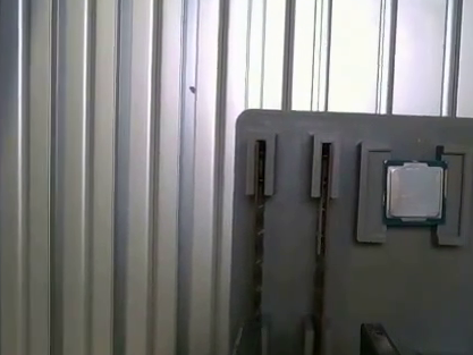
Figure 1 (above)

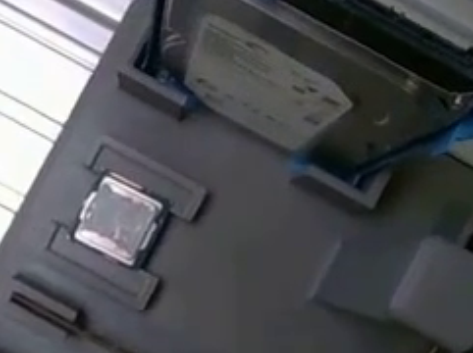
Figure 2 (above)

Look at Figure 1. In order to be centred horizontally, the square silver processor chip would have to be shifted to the left.
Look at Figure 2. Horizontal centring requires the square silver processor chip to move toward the right.
